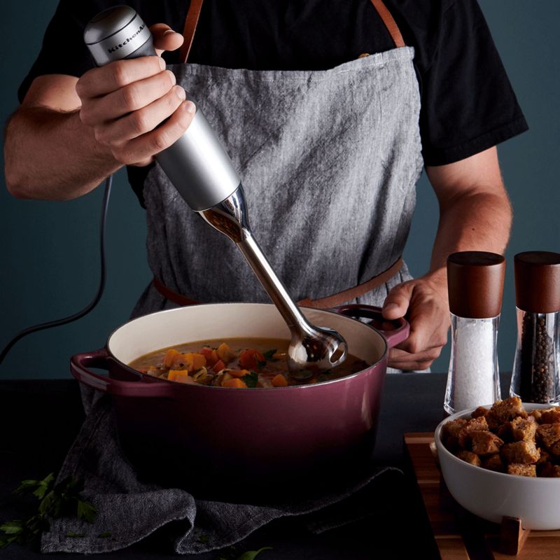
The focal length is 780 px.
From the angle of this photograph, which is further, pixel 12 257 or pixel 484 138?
pixel 12 257

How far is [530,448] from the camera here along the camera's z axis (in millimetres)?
705

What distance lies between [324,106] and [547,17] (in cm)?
131

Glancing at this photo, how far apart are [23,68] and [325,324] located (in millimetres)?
1659

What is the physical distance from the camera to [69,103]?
1.46 metres

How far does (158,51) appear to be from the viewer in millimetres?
1024

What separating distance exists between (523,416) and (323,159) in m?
0.74

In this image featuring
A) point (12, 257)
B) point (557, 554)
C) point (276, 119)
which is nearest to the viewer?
point (557, 554)

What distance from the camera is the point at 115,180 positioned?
239 cm

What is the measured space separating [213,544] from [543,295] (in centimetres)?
45

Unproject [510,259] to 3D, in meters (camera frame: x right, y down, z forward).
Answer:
(0.76, -0.07, 2.56)

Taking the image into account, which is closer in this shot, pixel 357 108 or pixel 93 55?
pixel 93 55

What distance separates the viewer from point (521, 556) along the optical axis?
0.69 meters

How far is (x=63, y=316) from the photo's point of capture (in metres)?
2.48

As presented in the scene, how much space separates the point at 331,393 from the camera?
2.64 ft

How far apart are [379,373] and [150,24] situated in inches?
33.5

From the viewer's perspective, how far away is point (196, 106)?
835mm

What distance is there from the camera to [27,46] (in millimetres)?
2305

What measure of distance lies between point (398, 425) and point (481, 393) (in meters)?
0.14

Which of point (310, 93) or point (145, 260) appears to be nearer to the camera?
point (310, 93)

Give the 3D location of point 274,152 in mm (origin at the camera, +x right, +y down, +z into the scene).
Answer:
(-10, -225, 1375)

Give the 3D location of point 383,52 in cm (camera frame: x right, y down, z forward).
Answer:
(19, -41, 141)

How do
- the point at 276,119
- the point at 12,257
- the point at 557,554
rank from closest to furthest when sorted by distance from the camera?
the point at 557,554
the point at 276,119
the point at 12,257
